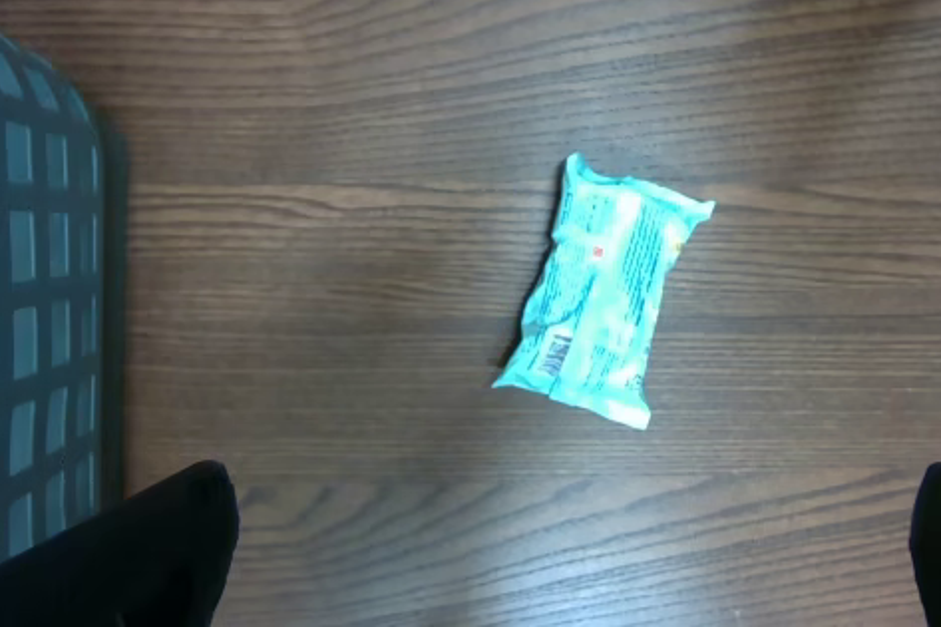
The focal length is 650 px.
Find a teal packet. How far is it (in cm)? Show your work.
Position in the image: (625, 225)
Edges: (570, 405), (643, 182)
Size in the image = √((643 − 570)² + (405 − 182)²) = 235 px
Real size ≈ 12.1 cm
Distance from the camera = focal length × real size / size in the image = 650 × 12.1 / 235 = 33.5 cm
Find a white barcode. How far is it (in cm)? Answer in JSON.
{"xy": [558, 347], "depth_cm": 32.9}
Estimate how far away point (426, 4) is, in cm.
34.1
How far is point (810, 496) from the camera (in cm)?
37.0
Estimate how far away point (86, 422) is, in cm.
28.8
